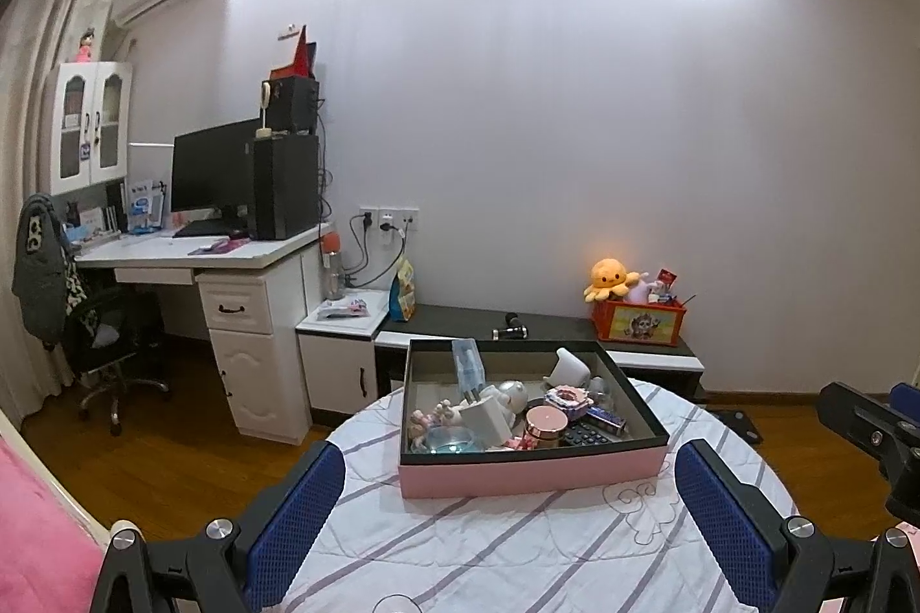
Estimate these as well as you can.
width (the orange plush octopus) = 18.2 centimeters
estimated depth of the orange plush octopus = 140.2 centimeters
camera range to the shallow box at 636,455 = 38.5 centimeters
